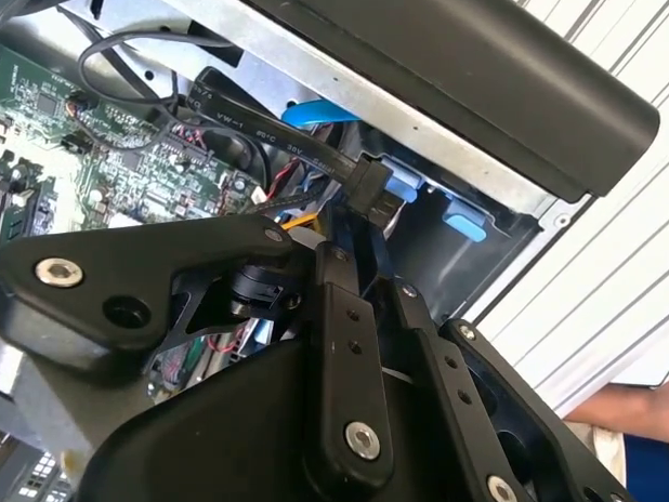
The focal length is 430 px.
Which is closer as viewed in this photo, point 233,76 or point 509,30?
point 509,30

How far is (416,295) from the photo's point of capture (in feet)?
0.41

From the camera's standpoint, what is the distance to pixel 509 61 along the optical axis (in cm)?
12.1

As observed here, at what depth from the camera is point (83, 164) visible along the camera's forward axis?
0.29 metres

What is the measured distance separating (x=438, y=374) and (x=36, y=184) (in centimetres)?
32.3

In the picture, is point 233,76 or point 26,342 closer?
point 26,342

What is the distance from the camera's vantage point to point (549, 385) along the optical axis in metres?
0.43

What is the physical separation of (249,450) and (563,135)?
4.91 inches

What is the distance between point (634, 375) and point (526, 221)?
54.0cm

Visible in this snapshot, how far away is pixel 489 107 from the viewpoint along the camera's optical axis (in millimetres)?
126

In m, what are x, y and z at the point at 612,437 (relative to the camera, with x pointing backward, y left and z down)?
(-0.548, -0.358, 0.241)

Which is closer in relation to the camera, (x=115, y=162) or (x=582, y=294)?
(x=115, y=162)

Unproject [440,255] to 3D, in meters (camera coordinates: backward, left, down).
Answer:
(-0.212, -0.052, 0.002)

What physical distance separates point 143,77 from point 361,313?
0.834 ft

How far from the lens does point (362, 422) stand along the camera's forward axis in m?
0.07

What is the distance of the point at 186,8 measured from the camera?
0.11 meters

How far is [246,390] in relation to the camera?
0.07 m
